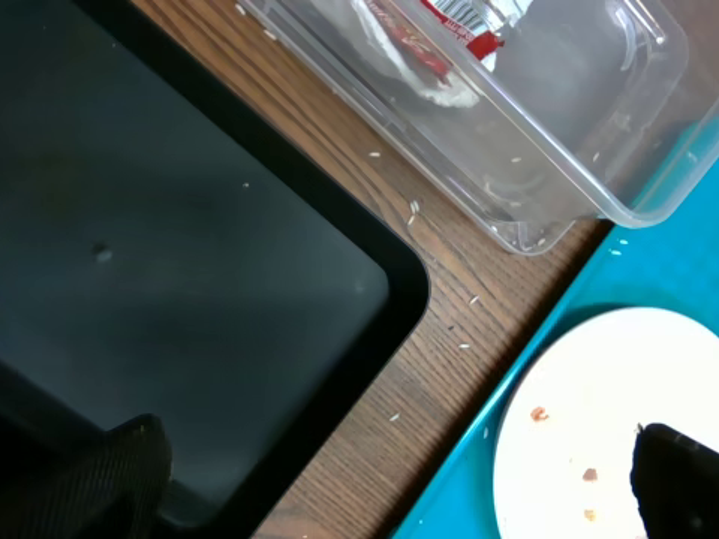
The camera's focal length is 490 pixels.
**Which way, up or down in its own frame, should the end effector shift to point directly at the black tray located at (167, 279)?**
down

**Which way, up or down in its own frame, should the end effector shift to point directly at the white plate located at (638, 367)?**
down

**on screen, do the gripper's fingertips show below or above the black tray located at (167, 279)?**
below

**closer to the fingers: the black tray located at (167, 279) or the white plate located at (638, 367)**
the black tray

